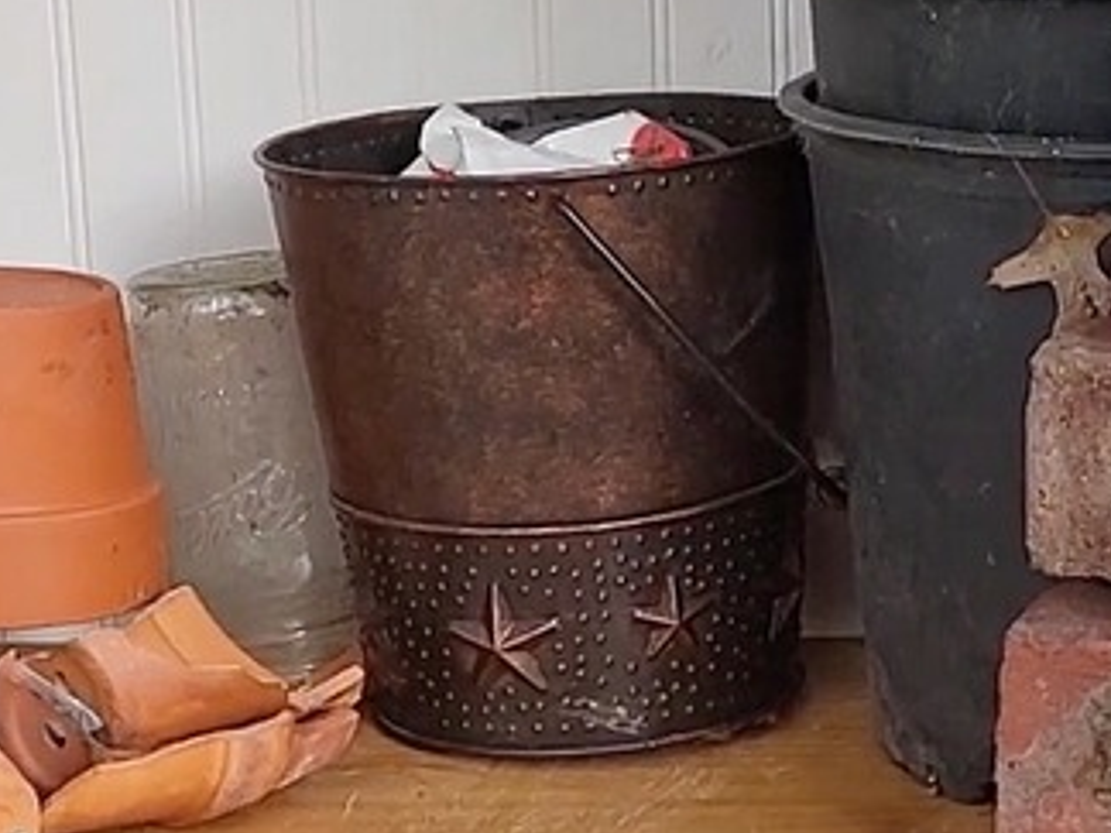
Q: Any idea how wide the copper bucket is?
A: 17 centimeters
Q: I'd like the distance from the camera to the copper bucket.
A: 158 centimeters
